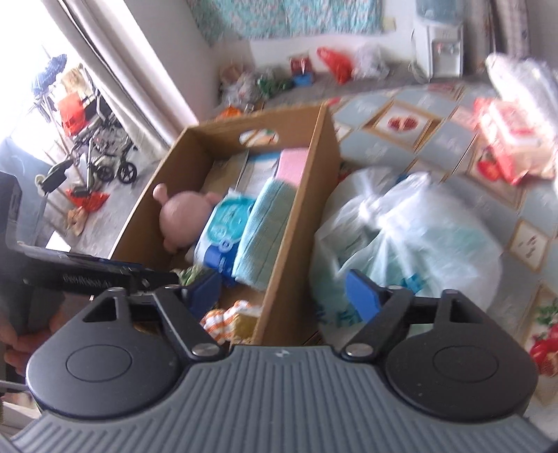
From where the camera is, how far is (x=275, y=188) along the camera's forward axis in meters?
0.34

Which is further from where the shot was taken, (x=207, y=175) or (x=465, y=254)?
(x=207, y=175)

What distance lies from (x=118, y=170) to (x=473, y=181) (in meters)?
1.86

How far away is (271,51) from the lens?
155.3 centimetres

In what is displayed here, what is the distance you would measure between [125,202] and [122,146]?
0.45 m

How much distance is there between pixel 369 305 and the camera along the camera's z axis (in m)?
0.10

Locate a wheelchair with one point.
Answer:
[101, 153]

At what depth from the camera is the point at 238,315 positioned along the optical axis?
0.26 metres

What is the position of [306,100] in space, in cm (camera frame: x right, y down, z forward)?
(15.0, -68.5, 146.4)

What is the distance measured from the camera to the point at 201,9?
4.280 feet

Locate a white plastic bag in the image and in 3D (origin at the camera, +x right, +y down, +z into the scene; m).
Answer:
(400, 237), at (0.108, 0.022, 0.218)

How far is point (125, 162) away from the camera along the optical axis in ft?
4.97

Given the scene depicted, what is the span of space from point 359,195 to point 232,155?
303 mm

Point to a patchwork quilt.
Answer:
(400, 139)

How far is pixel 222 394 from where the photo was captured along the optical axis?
41 millimetres

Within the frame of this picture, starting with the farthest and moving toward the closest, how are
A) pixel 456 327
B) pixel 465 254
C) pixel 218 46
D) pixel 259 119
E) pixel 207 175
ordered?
pixel 218 46 → pixel 207 175 → pixel 259 119 → pixel 465 254 → pixel 456 327

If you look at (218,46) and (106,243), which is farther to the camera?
(218,46)

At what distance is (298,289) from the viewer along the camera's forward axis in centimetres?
25.1

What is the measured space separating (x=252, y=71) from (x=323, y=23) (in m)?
0.61

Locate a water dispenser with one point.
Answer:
(439, 45)

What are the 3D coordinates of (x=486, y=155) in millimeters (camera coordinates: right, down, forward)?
(351, -99, 336)
